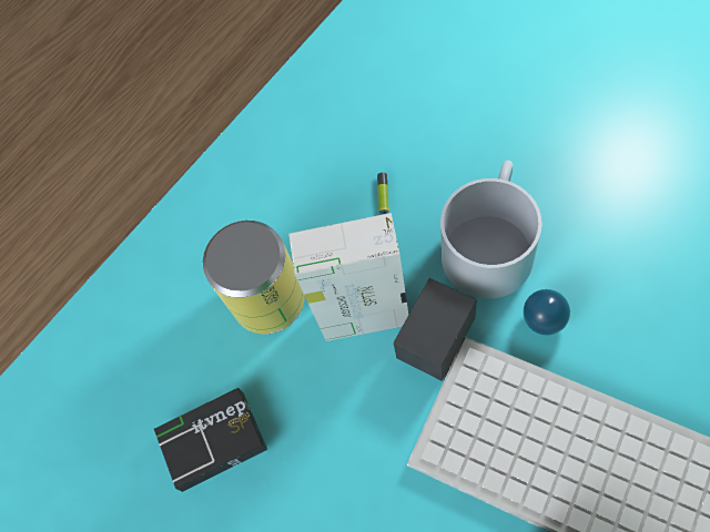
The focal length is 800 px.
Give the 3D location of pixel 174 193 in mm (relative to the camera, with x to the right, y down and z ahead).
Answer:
(-194, -78, 859)

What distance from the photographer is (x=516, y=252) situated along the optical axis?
784 mm

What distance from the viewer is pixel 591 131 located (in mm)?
833

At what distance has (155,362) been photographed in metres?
0.785

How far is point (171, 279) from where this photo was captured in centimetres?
81.9

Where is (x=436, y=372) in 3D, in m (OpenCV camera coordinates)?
(0.074, 0.098, 0.728)

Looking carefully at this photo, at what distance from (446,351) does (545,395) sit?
98mm

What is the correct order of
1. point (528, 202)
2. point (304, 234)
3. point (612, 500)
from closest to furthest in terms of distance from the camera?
point (304, 234) → point (612, 500) → point (528, 202)

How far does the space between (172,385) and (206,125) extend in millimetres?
947

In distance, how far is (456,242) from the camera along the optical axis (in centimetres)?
79.6

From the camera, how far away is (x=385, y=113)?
86.9 centimetres

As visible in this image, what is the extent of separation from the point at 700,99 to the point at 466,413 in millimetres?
420

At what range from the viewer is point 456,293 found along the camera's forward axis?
0.725 m

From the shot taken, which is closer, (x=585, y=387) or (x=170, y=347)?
(x=585, y=387)

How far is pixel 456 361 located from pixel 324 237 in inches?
7.69

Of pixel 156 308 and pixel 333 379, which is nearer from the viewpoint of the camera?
pixel 333 379

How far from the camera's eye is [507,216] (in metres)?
0.790
